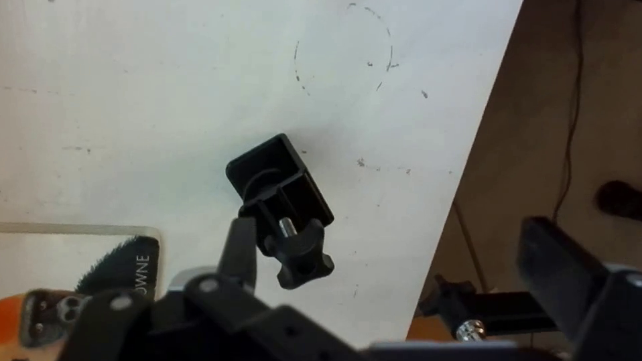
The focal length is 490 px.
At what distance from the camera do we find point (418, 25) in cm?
35.7

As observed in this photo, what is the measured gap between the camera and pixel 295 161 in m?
0.326

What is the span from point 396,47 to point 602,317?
11.40 inches

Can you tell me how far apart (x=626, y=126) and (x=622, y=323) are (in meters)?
1.897

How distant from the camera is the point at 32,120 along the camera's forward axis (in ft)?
1.026

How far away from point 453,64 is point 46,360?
1.296 feet

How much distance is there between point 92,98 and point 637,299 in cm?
31.1

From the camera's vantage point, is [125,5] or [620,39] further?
[620,39]

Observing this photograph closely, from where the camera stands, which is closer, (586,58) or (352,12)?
(352,12)

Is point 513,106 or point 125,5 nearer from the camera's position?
point 125,5

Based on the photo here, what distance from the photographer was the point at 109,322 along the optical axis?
3.89 inches

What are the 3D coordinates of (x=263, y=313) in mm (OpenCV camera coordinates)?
(-12, 26, 98)

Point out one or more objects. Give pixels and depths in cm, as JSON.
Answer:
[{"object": "picture book", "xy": [13, 314], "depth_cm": 35.9}]

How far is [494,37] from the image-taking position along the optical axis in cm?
37.9

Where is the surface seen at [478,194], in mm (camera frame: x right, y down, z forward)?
(514, 45, 1636)

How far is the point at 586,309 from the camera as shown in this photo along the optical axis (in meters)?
0.129

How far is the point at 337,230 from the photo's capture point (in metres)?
0.420

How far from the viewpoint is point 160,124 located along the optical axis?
0.336 meters
